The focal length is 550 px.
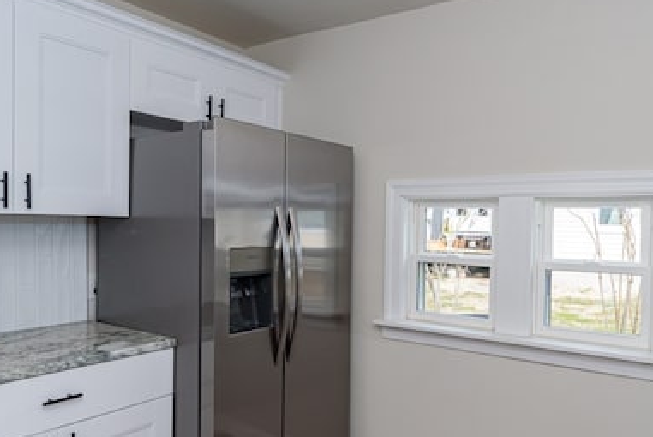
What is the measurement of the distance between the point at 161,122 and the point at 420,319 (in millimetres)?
1606

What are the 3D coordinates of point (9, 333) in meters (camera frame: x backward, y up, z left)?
(-2.37, -0.48, 1.31)

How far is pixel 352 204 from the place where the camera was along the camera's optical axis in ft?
9.76

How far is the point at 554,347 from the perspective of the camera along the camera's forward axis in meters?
2.32

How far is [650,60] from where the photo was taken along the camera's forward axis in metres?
2.15

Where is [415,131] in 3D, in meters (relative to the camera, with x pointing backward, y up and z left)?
(-2.81, 0.44, -0.46)

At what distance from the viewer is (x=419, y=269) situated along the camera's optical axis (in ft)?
9.48

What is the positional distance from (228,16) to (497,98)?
1.49m

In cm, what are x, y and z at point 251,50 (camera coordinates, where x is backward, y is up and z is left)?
(-354, 105, 46)

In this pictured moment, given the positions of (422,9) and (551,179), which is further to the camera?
(422,9)

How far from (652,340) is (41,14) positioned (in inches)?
106

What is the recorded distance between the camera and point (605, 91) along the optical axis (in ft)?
7.39

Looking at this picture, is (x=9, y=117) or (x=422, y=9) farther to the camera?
(x=422, y=9)

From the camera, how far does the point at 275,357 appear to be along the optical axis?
247 cm

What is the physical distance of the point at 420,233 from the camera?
2.89 m

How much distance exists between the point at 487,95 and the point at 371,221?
0.89 m

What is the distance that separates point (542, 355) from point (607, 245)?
0.56 m

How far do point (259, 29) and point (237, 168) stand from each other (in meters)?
1.28

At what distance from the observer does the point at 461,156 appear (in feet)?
8.71

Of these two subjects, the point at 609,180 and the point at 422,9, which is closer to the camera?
the point at 609,180

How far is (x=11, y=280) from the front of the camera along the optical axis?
241 centimetres
